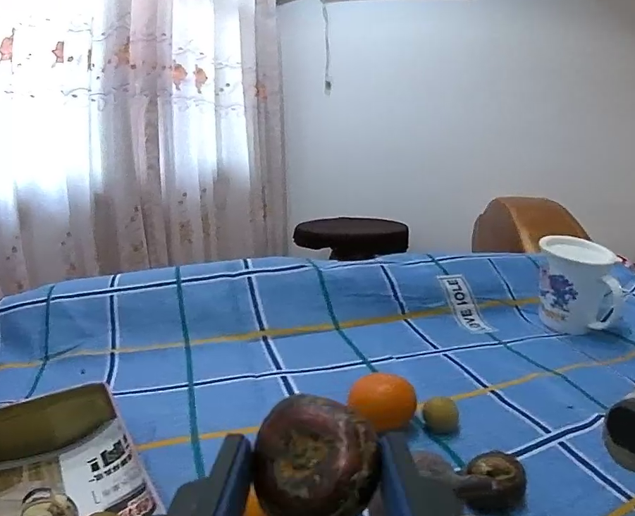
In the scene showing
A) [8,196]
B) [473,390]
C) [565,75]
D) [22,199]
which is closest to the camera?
[473,390]

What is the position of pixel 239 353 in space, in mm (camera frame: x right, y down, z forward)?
(-73, 89, 394)

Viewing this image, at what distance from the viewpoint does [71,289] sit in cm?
43.6

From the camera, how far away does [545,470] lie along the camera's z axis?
218 mm

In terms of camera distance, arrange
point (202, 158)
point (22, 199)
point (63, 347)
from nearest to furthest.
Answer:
point (63, 347), point (22, 199), point (202, 158)

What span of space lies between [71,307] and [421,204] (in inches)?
92.46

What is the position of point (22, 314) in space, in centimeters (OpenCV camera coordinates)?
(-33.3, 4.9, 40.3)

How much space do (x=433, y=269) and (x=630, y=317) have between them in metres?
0.262

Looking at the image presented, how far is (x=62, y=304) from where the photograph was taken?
417mm

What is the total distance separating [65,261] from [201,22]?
1288 mm

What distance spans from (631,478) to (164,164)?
5.546 ft

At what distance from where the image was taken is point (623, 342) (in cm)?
39.9

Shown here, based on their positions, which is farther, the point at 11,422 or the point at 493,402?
the point at 493,402

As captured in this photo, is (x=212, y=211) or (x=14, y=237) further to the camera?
(x=212, y=211)

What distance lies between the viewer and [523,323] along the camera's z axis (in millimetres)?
466

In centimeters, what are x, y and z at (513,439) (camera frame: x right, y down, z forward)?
(13.6, 11.9, 25.4)

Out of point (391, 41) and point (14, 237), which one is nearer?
point (14, 237)

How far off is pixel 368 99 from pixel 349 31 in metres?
0.479

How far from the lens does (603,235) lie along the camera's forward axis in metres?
2.254

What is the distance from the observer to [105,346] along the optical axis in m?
0.395

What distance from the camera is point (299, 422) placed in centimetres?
11.2

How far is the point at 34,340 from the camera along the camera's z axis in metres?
0.389

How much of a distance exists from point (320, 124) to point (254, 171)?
612 millimetres
